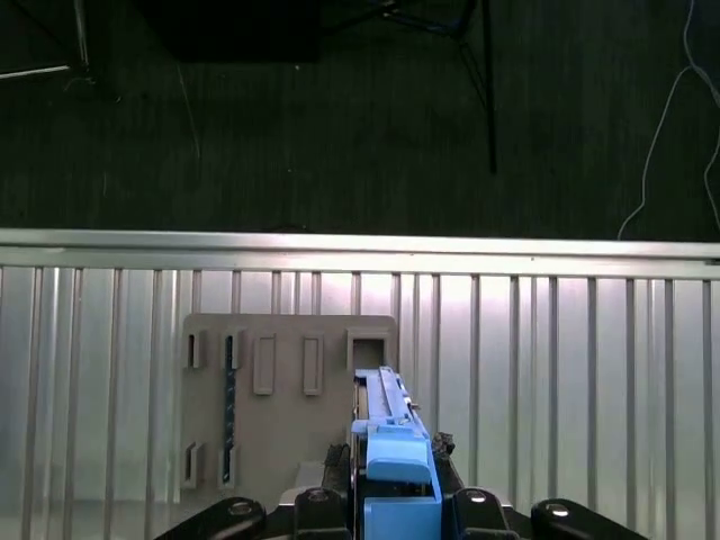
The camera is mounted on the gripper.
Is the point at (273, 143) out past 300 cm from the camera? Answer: no
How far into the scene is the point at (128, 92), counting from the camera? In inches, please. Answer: 47.9
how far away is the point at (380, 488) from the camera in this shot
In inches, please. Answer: 5.0
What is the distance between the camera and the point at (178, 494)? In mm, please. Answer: 431
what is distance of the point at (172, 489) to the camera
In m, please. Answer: 0.431
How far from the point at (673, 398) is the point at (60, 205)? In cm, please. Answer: 140.3
